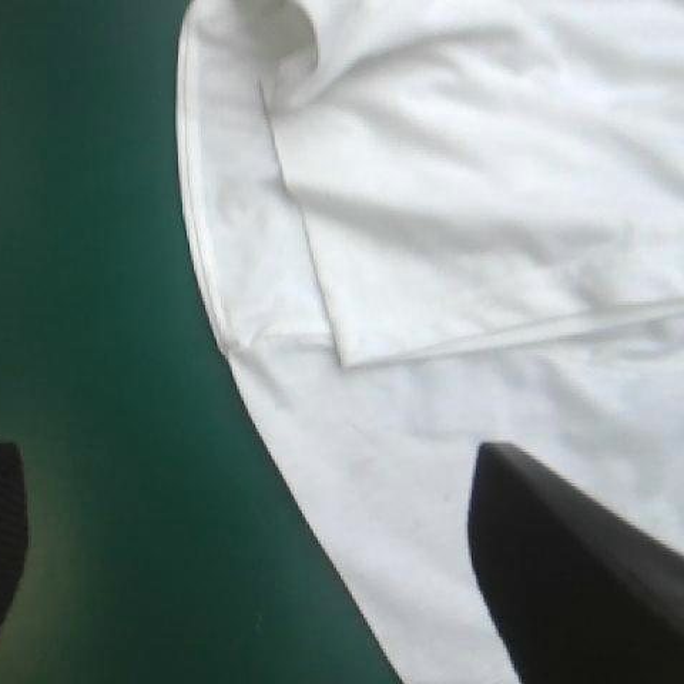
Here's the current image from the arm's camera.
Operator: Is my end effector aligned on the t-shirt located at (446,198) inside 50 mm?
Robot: No
